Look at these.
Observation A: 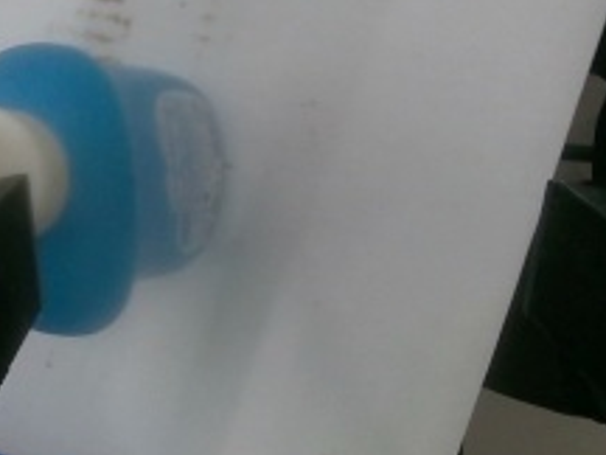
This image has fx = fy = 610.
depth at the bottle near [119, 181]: 154 millimetres.
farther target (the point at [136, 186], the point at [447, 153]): The point at [447, 153].
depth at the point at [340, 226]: 315 millimetres.
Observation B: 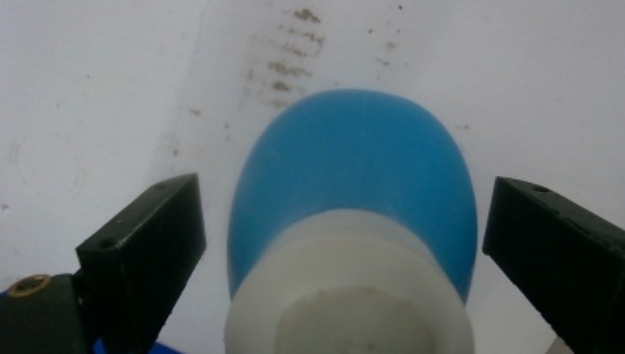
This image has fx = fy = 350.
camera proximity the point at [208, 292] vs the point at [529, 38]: The point at [529, 38].
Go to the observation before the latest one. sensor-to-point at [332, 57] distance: 303 millimetres.
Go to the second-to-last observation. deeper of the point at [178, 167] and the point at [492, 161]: The point at [492, 161].
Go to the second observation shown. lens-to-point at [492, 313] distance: 238 millimetres.
